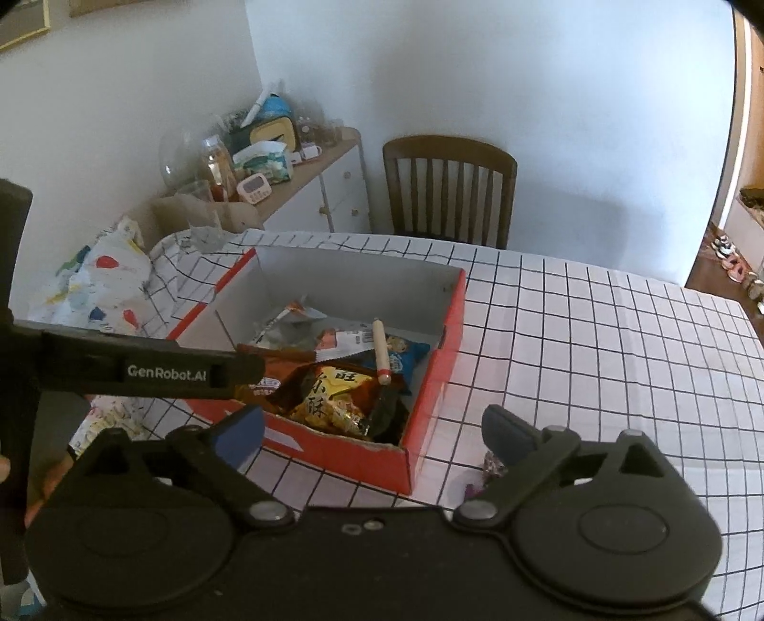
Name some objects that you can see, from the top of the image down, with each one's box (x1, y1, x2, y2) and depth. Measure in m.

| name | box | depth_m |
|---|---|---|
| plastic bottle | [297, 116, 317, 148] | 0.988 |
| wooden chair | [383, 135, 517, 249] | 1.072 |
| plastic bottle | [202, 135, 237, 202] | 0.669 |
| white drawer cabinet | [264, 145, 371, 233] | 0.986 |
| white digital timer | [237, 173, 273, 205] | 0.730 |
| white patterned plastic bag | [28, 218, 152, 457] | 0.459 |
| red cardboard box | [169, 247, 466, 494] | 0.399 |
| clear plastic wrapper | [251, 299, 327, 351] | 0.422 |
| sausage stick | [372, 320, 392, 386] | 0.333 |
| blue snack bag | [352, 335, 431, 387] | 0.369 |
| yellow snack bag | [290, 366, 377, 437] | 0.305 |

